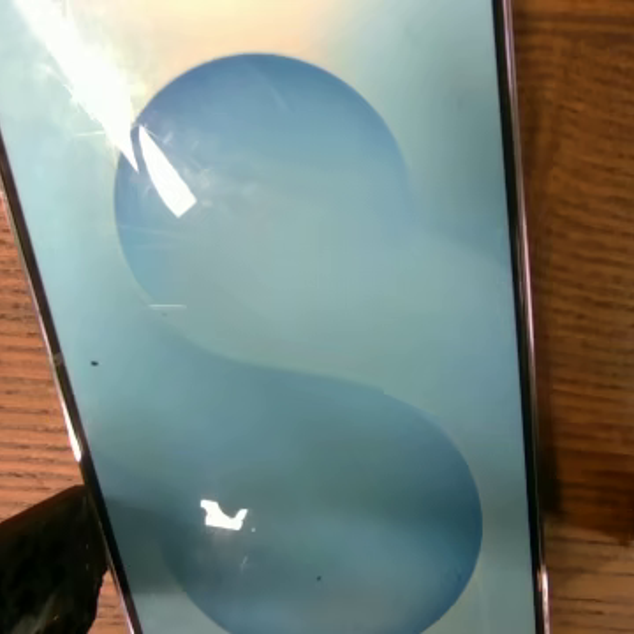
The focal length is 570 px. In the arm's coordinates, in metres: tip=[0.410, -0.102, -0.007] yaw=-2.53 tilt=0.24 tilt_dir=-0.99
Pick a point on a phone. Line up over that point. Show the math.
Phone: at (252, 148)
Spot straight below the gripper: (379, 515)
Gap right in the image ≈ -0.019 m
Gap up in the image ≈ 0.058 m
Image right, in the arm's axes = (cos(yaw), sin(yaw)) = (cos(-2.53), sin(-2.53)) = (-0.819, -0.574)
Image up, in the arm's axes = (-sin(yaw), cos(yaw)) = (0.574, -0.819)
Move = gap right × image right + gap up × image up = -0.019 × (-0.819, -0.574) + 0.058 × (0.574, -0.819) = (0.049, -0.037) m
Target = tip + move = (0.410, -0.102) + (0.049, -0.037) = (0.459, -0.139) m
Length of the move = √(0.049² + (-0.037)²) = 0.061 m
Lined up already (within 0.02 m)? 0.061 ≥ 0.02, so no
